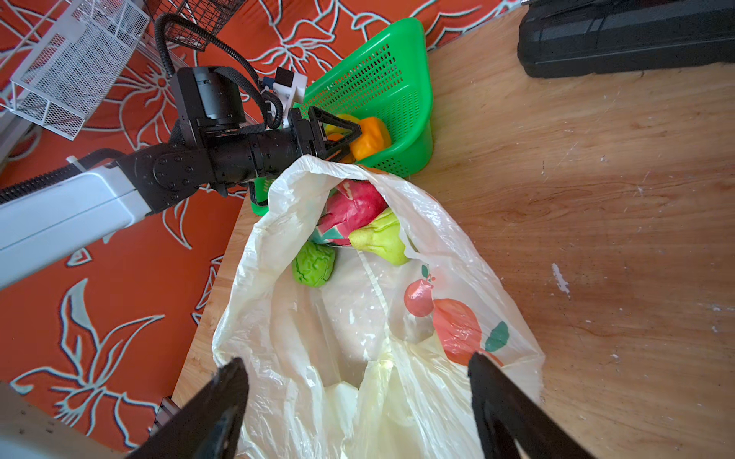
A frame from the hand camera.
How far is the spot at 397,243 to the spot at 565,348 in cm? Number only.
18.0
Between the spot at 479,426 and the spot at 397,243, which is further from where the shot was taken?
spot at 397,243
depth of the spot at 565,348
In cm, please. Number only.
22.8
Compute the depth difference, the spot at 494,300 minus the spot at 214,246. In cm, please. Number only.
-56.4
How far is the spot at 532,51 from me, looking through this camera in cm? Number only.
31.0
